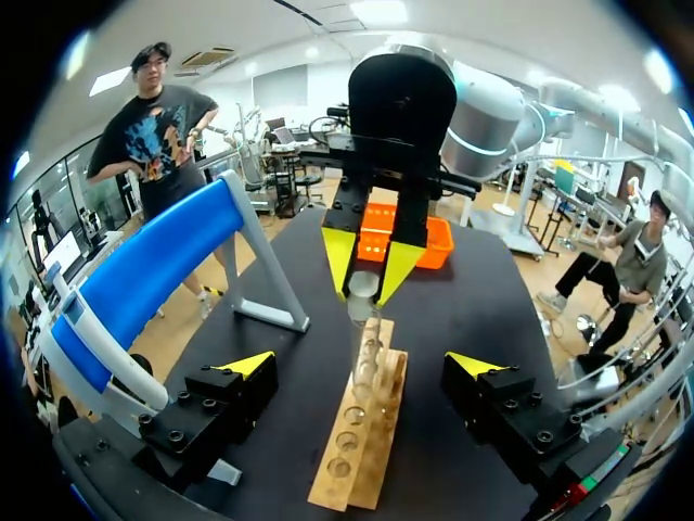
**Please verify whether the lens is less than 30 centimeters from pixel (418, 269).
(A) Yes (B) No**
(B)

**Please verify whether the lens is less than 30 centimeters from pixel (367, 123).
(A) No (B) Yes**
(B)

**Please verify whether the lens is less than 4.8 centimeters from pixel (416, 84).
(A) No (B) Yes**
(A)

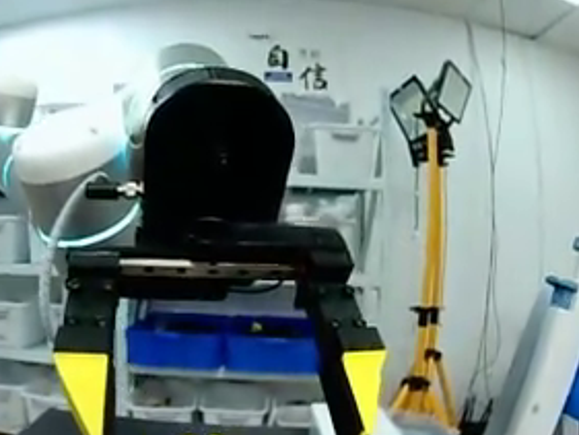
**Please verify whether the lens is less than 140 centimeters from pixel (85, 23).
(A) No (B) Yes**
(A)

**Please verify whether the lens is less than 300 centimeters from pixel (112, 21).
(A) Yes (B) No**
(A)

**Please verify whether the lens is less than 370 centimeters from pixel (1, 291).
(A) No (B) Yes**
(B)

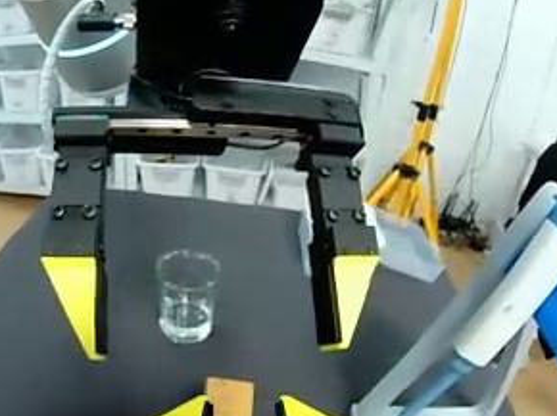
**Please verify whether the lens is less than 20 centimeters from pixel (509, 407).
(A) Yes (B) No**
(B)

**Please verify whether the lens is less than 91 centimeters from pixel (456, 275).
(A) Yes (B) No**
(B)

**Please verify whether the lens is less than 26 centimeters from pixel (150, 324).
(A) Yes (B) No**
(B)

